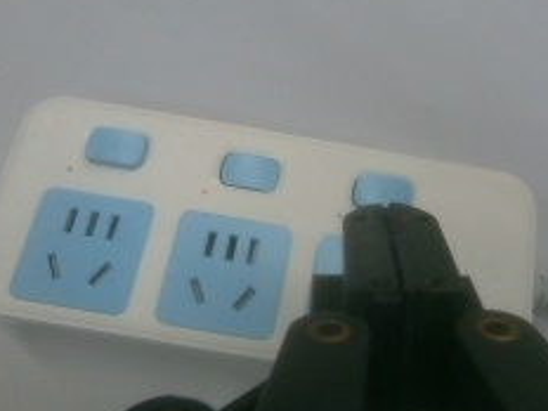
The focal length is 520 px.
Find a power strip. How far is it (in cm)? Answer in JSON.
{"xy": [161, 230], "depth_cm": 15.3}
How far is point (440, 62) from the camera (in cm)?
21.7
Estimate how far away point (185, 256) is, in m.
0.151
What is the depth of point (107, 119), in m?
0.164
